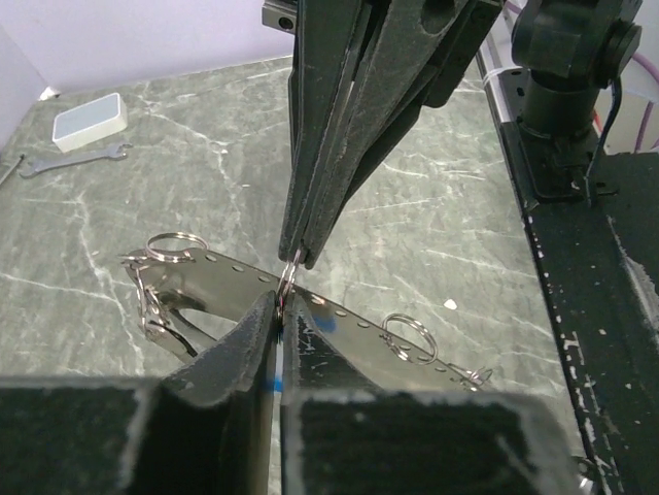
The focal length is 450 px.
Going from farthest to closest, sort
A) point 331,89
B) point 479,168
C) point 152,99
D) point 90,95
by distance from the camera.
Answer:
1. point 90,95
2. point 152,99
3. point 479,168
4. point 331,89

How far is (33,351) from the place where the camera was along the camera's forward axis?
1.389 ft

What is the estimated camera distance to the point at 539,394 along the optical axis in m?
0.329

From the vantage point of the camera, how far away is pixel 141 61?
28.61 inches

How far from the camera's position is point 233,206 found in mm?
493

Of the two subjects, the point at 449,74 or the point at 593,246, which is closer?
the point at 449,74

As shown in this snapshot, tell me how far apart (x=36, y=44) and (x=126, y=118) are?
9.69 inches

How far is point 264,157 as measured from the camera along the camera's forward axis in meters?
0.533

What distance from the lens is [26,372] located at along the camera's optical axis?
40.9cm

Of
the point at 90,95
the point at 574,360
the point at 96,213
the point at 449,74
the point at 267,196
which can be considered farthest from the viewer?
the point at 90,95

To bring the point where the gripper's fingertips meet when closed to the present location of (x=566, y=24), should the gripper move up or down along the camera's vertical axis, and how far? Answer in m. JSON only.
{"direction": "up", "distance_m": 0.192}

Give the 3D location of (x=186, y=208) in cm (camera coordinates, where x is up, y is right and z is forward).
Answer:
(4.5, -16.5, 50.4)

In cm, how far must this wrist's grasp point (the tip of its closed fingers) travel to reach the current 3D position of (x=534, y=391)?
26.0

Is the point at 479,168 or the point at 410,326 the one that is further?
the point at 479,168

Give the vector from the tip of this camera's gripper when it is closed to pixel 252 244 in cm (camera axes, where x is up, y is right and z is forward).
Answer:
(2.1, -6.4, 30.8)

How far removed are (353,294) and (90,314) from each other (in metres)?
0.271

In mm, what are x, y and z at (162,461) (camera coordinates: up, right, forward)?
(-17, -13, 33)

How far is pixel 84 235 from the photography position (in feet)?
1.669

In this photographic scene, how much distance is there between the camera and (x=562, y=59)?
0.369 metres

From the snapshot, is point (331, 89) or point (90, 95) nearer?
point (331, 89)

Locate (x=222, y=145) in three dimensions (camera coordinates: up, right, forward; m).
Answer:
(0.129, -0.136, 0.559)

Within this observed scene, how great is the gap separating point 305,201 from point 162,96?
616 millimetres

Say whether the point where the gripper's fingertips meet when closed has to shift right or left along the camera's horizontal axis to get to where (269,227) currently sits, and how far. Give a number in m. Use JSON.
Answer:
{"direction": "left", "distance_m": 0.048}

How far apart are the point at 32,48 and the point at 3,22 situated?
0.168 feet

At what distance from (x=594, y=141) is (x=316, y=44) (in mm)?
416

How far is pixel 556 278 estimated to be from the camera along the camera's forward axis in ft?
1.236

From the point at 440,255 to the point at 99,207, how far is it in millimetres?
408
